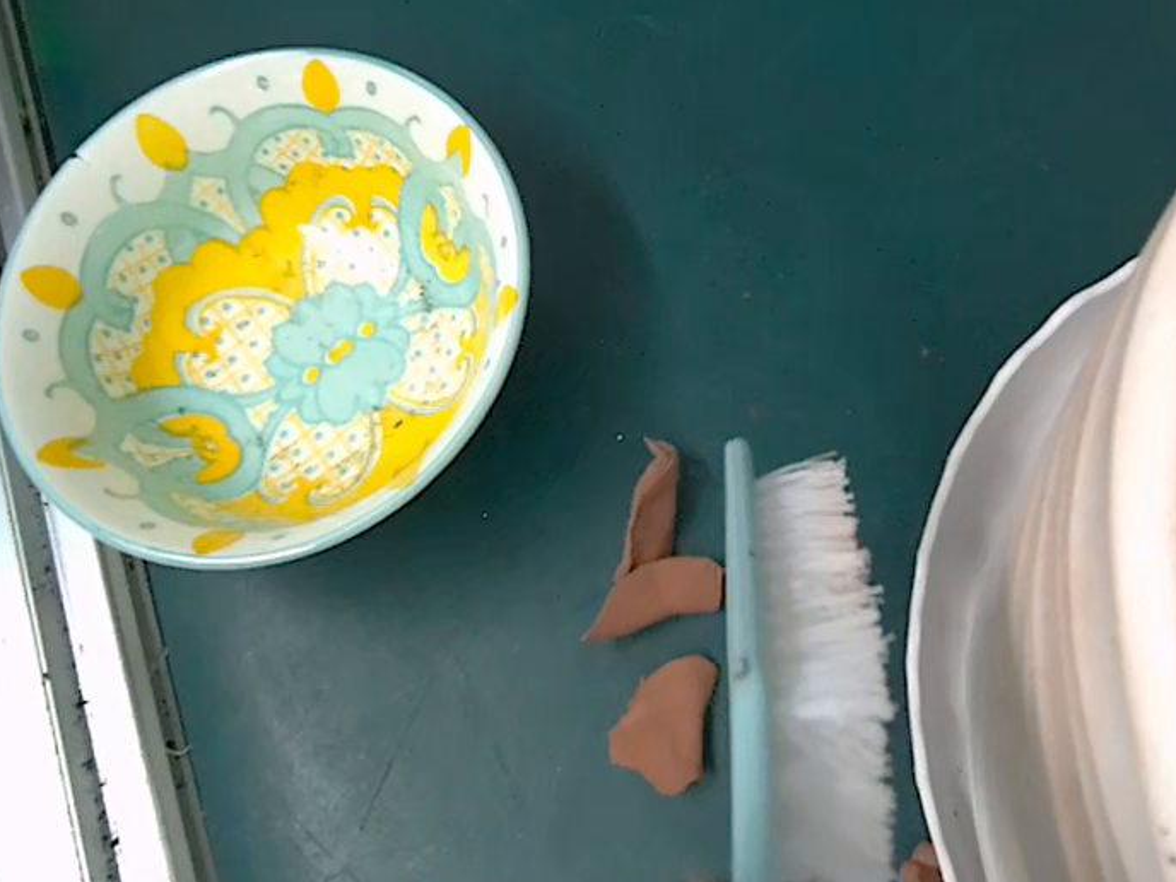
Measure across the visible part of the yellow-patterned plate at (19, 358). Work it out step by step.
Actual size ≈ 13.1 cm
Edge pixels: (29, 476), (489, 141)
Apparent size = √((489 − 29)² + (476 − 141)²) = 569 px
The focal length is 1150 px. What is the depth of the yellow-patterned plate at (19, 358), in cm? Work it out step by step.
Depth = focal length × actual size ÷ apparent size = 1150 × 13.1 ÷ 569 = 26.5 cm
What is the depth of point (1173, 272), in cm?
12.9
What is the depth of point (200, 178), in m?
0.315
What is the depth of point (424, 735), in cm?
29.3
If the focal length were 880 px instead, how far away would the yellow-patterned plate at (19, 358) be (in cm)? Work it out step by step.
Depth = focal length × actual size ÷ apparent size = 880 × 13.1 ÷ 569 = 20.3 cm
